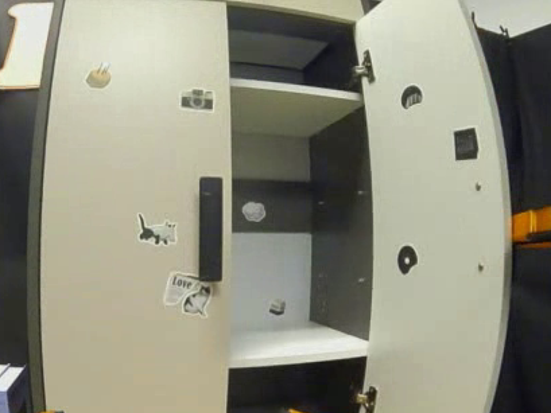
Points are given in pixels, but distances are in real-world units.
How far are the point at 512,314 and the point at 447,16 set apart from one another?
1.13 meters

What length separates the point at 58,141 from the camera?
0.50 metres

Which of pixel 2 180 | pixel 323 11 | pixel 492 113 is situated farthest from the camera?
pixel 2 180

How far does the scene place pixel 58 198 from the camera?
1.610 feet

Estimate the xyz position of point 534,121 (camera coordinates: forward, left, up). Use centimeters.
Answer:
(126.2, -90.4, 33.0)

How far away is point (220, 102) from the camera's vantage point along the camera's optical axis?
596 millimetres

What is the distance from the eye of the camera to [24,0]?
0.95m

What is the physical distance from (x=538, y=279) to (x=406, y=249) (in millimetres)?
876

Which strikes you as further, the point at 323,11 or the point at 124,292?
the point at 323,11

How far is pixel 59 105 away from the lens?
506 millimetres

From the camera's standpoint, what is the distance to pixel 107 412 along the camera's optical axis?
18.94 inches

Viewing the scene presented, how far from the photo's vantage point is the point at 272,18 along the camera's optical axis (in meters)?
0.71

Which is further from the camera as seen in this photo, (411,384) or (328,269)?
(328,269)

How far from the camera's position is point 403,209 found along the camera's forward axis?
643 mm

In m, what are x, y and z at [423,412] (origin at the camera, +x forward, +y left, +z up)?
(0.526, -0.228, -0.320)

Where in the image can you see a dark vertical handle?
[210, 228]

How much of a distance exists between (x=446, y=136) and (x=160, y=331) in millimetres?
479

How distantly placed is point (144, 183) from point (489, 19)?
6.088ft
